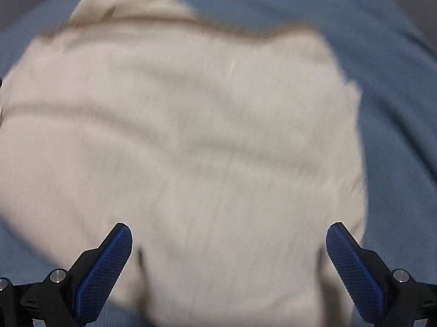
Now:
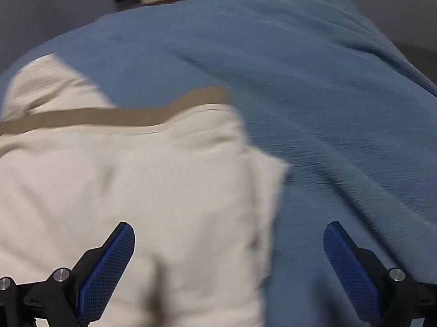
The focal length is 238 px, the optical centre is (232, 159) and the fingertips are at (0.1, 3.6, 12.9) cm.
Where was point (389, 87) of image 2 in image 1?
[429, 66]
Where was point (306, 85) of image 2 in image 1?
[369, 46]
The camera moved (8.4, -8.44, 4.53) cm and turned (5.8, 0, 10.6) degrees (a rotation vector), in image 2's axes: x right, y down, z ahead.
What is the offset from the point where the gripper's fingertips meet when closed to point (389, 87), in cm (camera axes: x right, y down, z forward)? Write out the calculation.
Same point in image 1: (429, 66)
Lens distortion: too large to triangulate
Depth by eye ≈ 21.2 cm
Right of the camera ≈ 17.3 cm
Down from the camera ≈ -8.0 cm
From the fingertips = (right, down, depth) - fingertips = (17.3, -8.0, 21.2) - (0.1, 3.6, 12.9) = (17.2, -11.6, 8.3) cm
Between the fingers? no
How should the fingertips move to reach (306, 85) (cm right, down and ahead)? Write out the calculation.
Same point in image 1: (369, 46)
Lens distortion: too large to triangulate
Depth by eye ≈ 24.0 cm
Right of the camera ≈ 8.0 cm
Down from the camera ≈ -8.0 cm
From the fingertips = (right, down, depth) - fingertips = (8.0, -8.0, 24.0) - (0.1, 3.6, 12.9) = (7.9, -11.6, 11.1) cm
Between the fingers? no
